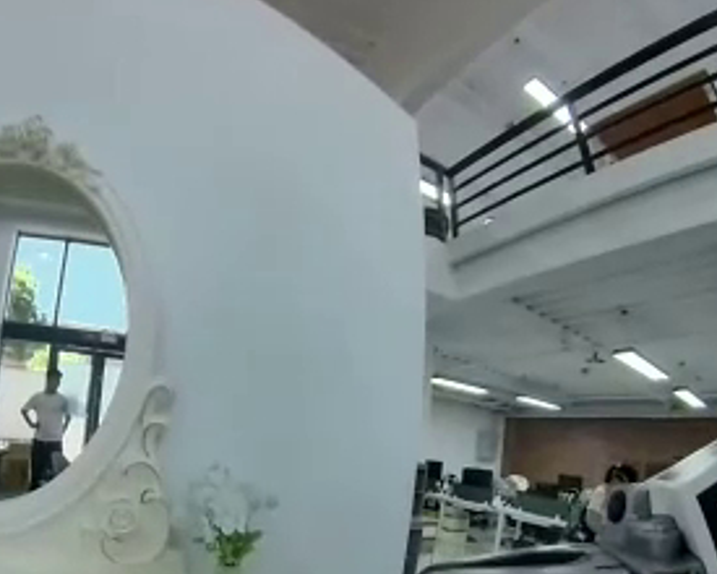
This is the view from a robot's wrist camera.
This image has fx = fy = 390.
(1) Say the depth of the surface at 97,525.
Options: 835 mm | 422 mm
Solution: 422 mm
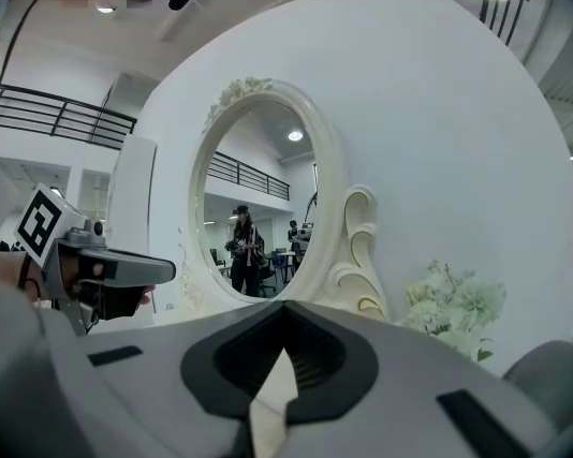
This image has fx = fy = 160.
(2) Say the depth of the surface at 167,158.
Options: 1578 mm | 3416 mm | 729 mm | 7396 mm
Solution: 729 mm
